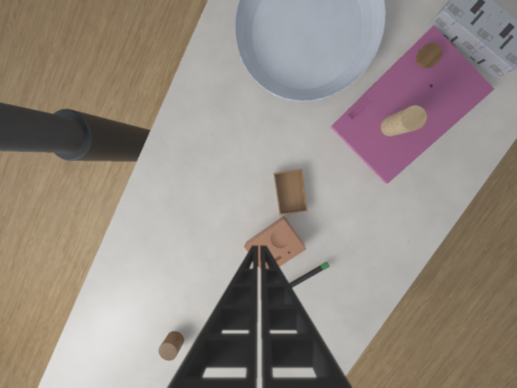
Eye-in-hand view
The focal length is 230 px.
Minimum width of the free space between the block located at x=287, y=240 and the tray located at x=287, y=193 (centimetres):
0.5
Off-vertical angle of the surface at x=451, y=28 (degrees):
0
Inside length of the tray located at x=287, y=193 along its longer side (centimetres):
6.7
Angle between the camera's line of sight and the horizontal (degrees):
81
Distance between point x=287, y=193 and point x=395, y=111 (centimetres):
20.8
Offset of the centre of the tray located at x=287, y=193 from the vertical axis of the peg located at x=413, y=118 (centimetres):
18.7
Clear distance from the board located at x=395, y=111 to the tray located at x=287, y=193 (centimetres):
8.0
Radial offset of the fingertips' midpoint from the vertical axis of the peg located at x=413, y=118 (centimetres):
20.9
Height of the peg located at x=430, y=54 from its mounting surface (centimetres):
0.7
